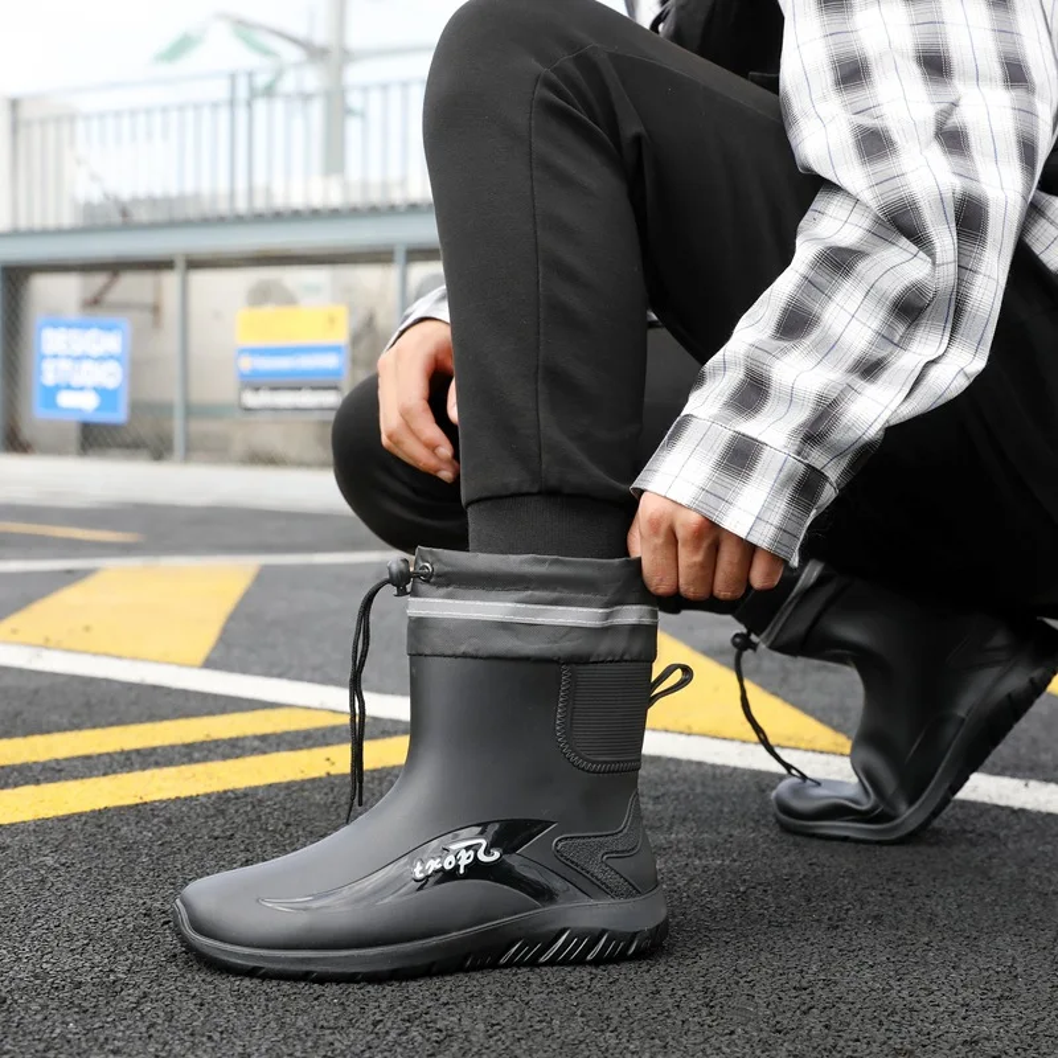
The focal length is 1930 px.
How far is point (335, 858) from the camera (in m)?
1.155
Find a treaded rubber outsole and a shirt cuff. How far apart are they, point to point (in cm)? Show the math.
Treaded rubber outsole: pixel (435, 950), depth: about 113.0 cm
Shirt cuff: pixel (738, 484), depth: about 112.6 cm
Offset in the image plane: about 32.4 cm
Depth offset = 113.0 - 112.6 = 0.4 cm
Total distance = sqrt(offset in the image plane^2 + depth offset^2) = sqrt(32.4^2 + 0.4^2) = 32.4 cm
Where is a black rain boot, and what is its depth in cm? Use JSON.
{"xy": [476, 791], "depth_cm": 116.3}
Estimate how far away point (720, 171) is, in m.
1.216
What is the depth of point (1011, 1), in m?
1.214
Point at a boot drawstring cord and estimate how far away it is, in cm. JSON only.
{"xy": [359, 661], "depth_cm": 121.5}
